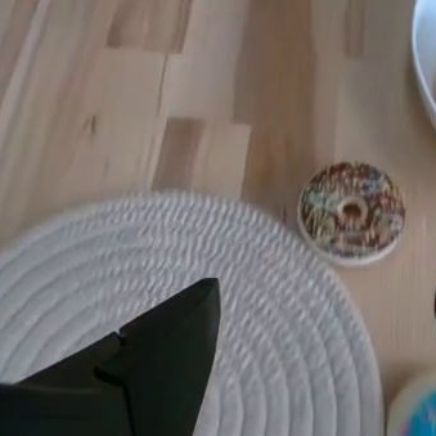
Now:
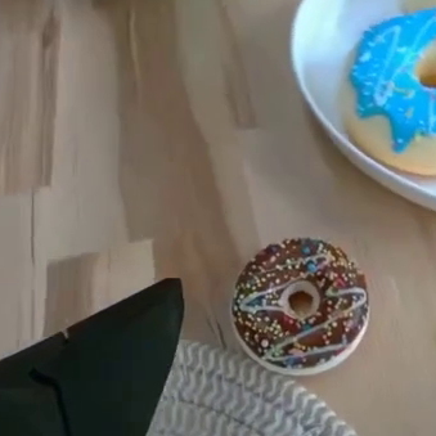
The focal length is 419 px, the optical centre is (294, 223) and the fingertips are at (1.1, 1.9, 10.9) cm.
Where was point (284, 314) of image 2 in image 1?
[338, 217]
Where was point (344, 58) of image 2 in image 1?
out of view
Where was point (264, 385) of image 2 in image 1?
[307, 259]
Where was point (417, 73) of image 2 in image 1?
out of view
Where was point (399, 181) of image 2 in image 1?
out of view
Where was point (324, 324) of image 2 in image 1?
[366, 232]
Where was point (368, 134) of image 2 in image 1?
out of view
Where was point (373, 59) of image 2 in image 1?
out of view
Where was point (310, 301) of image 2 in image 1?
[359, 214]
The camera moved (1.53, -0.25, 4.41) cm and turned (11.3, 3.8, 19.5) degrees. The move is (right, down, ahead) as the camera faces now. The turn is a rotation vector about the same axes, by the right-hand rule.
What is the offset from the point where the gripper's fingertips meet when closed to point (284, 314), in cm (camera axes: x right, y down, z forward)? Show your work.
In image 1: (338, 217)
Lens distortion: small
With the camera's turn undone = (338, 217) rotated by (-11.3, -3.8, -19.5) degrees = (320, 289)
Disparity in x = 320 - 284 = 36 px
Pixels from centre = 320 - 294 = 26 px
Depth = (focal length * move right - pixels from centre * move ahead) / disparity = (419 * 1.53 - 26 * 4.41) / 36 = (641.07 - 114.66) / 36 = 526.41 / 36 = 14.6 cm
Right of the camera = (x - centre x) * depth / focal length = (284 - 294) * 14.6 / 419 = -0.3 cm
Down from the camera = (y - centre y) * depth / focal length = (314 - 223) * 14.6 / 419 = 3.2 cm
Offset = (right, down, depth) - fingertips = (-0.3, 3.2, 14.6) - (1.1, 1.9, 10.9) = (-1.4, 1.3, 3.7) cm
If I closed now, would that point be between the fingertips? no
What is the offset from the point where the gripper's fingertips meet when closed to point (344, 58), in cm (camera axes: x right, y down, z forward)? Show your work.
In image 1: out of view, so can't triangulate
Depth by eye: about 20.2 cm
Right of the camera = (x - centre x) * depth / focal length = (344 - 294) * 20.2 / 419 = 2.4 cm
Down from the camera = (y - centre y) * depth / focal length = (58 - 223) * 20.2 / 419 = -8.0 cm
Offset = (right, down, depth) - fingertips = (2.4, -8.0, 20.2) - (1.1, 1.9, 10.9) = (1.3, -9.9, 9.3) cm
If I closed now, would that point be between the fingertips? no
